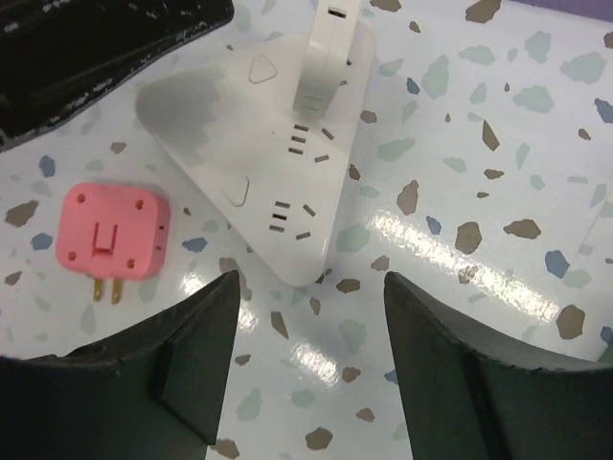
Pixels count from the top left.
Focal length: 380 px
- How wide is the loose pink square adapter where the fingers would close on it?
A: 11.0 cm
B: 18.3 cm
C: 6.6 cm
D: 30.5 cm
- C
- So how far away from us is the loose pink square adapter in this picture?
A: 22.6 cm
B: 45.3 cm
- A
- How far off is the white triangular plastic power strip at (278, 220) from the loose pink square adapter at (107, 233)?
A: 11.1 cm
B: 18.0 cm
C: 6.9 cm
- A
